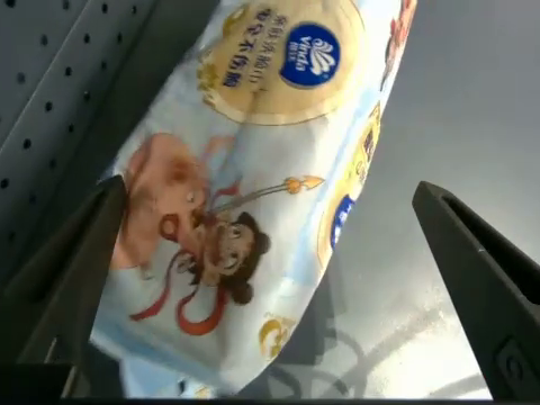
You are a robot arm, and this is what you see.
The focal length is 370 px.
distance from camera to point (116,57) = 9 in
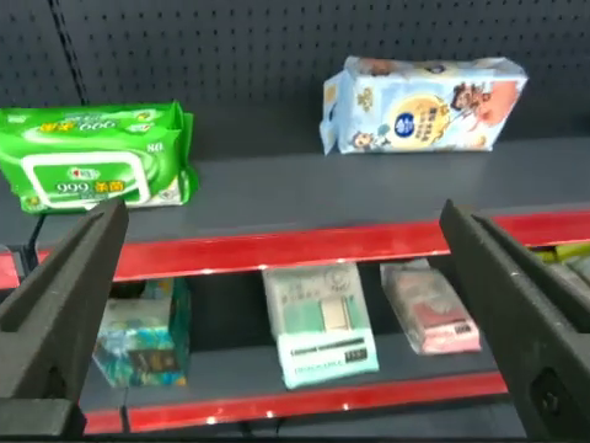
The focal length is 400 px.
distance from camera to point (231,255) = 16 in
